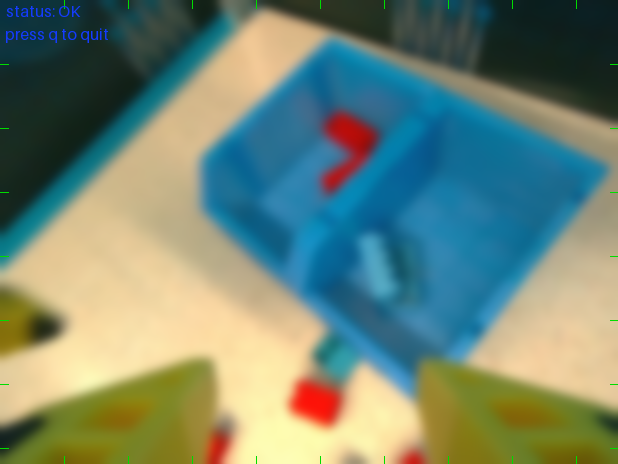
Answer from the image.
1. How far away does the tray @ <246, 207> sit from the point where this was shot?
47.3 centimetres
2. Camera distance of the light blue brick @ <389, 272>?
35.6 centimetres
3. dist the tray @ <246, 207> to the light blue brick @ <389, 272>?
20.5 centimetres
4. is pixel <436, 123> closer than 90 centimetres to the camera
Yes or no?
Yes
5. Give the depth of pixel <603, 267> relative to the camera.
37.2 centimetres
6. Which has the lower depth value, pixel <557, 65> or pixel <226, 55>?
Pixel <557, 65>
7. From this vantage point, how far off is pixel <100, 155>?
59.7 centimetres
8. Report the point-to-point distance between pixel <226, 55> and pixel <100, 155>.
25.9 centimetres
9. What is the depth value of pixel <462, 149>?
38.7 centimetres
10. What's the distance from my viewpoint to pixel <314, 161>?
49.0 centimetres
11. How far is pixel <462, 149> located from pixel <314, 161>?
18.4 centimetres
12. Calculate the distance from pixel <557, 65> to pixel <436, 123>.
19.5 centimetres
